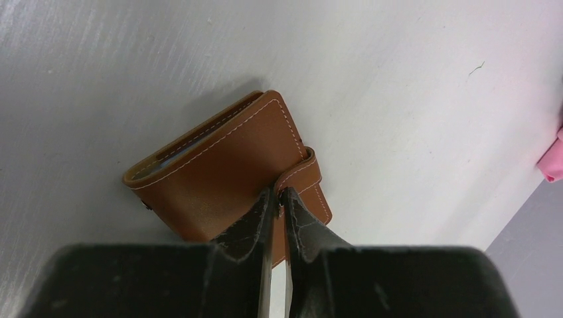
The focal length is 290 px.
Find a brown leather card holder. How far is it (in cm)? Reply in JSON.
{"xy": [198, 181], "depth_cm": 12.5}
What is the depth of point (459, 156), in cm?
27.1
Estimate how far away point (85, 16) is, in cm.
9.4
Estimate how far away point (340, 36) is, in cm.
14.6
